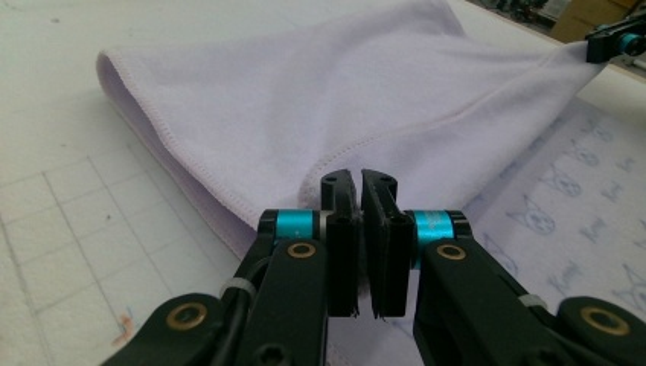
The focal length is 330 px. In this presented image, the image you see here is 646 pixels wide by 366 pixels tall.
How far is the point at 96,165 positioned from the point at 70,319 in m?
0.082

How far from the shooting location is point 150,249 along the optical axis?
14.3 centimetres

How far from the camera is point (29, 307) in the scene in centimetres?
12.0

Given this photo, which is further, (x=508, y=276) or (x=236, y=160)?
(x=236, y=160)

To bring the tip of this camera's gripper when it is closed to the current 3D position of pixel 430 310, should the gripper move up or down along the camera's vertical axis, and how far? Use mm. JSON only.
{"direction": "down", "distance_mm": 20}

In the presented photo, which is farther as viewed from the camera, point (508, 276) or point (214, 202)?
point (214, 202)

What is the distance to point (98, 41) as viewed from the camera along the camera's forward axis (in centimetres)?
25.2

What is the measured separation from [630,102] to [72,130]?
501 millimetres

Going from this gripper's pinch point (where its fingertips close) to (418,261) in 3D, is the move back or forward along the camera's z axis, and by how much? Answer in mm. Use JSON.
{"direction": "back", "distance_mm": 33}

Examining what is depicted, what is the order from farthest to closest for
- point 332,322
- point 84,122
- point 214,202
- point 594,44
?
point 594,44, point 84,122, point 214,202, point 332,322

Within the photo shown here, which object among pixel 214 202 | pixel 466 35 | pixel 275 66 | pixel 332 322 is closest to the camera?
pixel 332 322

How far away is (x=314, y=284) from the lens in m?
0.061

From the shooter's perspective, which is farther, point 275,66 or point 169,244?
point 275,66

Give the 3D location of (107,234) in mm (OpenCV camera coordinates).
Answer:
(-95, 22, 145)

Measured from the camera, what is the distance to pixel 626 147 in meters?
0.281

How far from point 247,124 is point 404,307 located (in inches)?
5.91

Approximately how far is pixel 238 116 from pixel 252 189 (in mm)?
63

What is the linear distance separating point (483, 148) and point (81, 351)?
0.710 ft

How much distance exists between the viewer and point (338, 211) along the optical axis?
86 mm

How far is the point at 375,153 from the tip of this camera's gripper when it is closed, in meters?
0.066

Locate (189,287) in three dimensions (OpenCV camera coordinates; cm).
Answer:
(-5.5, 4.3, 13.5)

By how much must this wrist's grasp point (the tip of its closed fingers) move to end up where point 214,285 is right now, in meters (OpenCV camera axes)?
(-0.055, 0.035, 0.024)

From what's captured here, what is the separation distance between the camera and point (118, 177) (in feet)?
0.547

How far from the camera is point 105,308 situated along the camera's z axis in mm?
124

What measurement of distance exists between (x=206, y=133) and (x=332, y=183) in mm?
109

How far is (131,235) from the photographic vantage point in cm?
14.6

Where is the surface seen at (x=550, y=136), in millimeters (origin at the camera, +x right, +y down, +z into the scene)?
(189, -39, 272)
